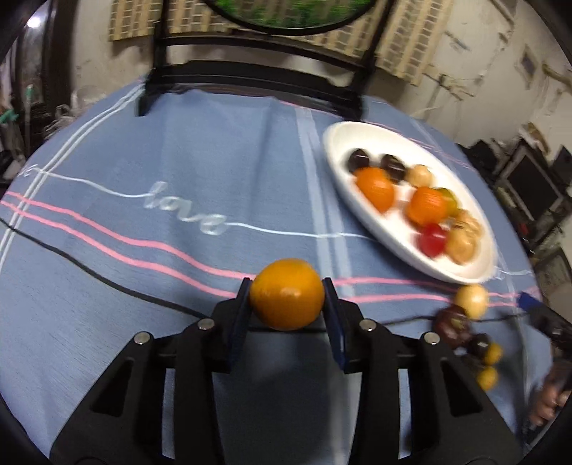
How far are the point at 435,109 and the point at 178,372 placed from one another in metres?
1.347

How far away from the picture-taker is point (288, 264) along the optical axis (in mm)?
105

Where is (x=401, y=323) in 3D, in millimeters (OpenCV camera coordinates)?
(85, 71, 134)

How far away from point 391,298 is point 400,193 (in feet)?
0.452

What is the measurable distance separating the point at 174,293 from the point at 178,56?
1.090m

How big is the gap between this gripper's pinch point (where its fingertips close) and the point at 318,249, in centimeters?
4.1

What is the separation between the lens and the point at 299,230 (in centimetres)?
16.6

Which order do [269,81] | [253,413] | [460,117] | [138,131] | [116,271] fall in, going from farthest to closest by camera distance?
[460,117], [269,81], [138,131], [116,271], [253,413]

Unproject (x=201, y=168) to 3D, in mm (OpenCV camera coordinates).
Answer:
(-75, -52, 180)

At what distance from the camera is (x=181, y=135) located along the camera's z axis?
207 mm

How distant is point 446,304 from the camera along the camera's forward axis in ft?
0.505

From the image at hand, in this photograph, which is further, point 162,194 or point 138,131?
point 138,131

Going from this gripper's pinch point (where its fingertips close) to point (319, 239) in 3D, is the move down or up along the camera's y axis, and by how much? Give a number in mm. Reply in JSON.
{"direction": "up", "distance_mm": 25}

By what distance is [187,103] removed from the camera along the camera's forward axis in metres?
0.260

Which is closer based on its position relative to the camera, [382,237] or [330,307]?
[330,307]

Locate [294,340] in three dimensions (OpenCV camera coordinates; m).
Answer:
(0.005, 0.066, 0.116)

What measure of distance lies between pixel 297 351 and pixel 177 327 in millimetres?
69

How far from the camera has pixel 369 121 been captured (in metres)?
0.361

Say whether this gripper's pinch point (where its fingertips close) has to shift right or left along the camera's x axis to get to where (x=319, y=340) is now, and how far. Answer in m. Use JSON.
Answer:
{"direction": "right", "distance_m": 0.020}

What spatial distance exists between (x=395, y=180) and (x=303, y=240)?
0.157m

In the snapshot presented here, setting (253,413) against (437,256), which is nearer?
(253,413)

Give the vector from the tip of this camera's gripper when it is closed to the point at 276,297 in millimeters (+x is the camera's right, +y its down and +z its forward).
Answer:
(-4, -4, -38)

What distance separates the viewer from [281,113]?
11.57 inches

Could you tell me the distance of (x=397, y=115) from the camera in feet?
1.428

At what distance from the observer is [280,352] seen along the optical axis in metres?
0.109

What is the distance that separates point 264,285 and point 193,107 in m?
0.277

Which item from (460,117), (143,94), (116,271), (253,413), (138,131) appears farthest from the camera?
(460,117)
